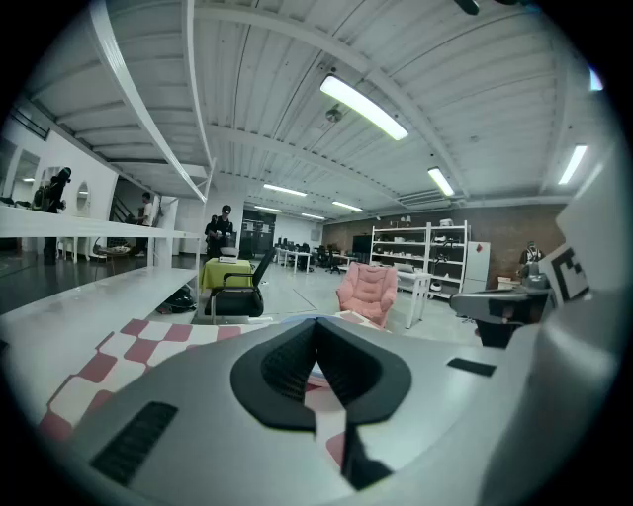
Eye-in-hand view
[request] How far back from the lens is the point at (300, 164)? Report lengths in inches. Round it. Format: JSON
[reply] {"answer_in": 124}
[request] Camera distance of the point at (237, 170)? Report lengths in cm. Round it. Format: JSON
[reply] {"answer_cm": 350}
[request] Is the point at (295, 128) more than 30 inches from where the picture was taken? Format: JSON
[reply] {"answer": true}
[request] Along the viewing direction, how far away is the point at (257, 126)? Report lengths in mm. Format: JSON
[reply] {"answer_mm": 1947}
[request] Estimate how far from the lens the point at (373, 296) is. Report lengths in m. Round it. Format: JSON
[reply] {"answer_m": 1.70}
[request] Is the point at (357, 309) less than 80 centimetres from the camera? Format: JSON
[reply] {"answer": false}
